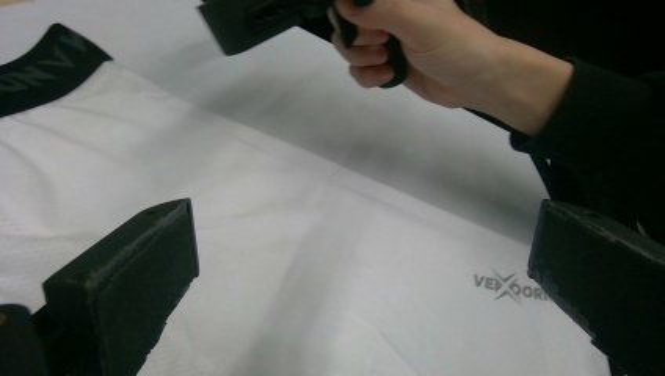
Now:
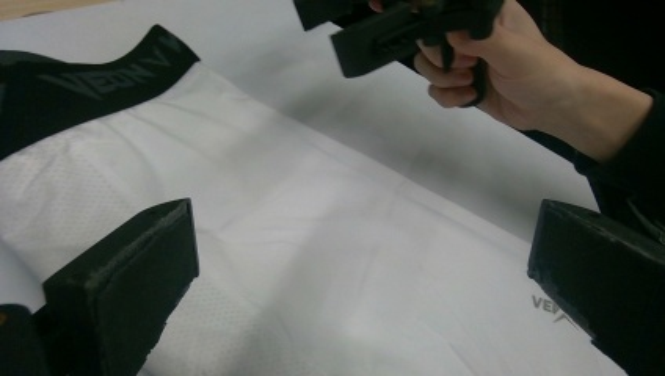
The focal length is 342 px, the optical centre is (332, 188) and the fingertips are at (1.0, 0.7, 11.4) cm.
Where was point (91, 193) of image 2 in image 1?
out of view
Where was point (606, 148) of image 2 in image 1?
[535, 121]
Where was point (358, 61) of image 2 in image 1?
[235, 37]
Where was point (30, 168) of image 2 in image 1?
out of view
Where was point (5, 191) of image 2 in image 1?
out of view
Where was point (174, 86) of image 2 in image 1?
[79, 88]
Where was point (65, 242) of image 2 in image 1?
out of view
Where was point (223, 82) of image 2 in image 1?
[139, 81]
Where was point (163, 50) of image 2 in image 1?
[65, 50]
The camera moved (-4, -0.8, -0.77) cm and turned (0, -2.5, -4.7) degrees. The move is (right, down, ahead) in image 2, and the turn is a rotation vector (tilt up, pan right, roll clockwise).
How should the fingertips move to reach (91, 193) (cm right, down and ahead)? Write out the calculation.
In image 1: out of view, so can't triangulate
Estimated depth ≈ 15.6 cm
Right of the camera = (x − centre x) × depth ÷ focal length = (91 − 332) × 15.6 ÷ 342 = -11.0 cm
Down from the camera = (y − centre y) × depth ÷ focal length = (193 − 188) × 15.6 ÷ 342 = 0.2 cm
Offset = (right, down, depth) − fingertips = (-11.0, 0.2, 15.6) − (1.0, 0.7, 11.4) = (-12.0, -0.5, 4.2) cm
If I closed now, would that point be between the fingertips? no
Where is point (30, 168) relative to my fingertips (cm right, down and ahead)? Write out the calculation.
In image 1: out of view, so can't triangulate
Estimated depth ≈ 14.4 cm
Right of the camera ≈ -12.9 cm
Down from the camera ≈ -0.8 cm
Offset = (right, down, depth) − fingertips = (-12.9, -0.8, 14.4) − (1.0, 0.7, 11.4) = (-13.9, -1.5, 3.0) cm
If I closed now, would that point be between the fingertips? no
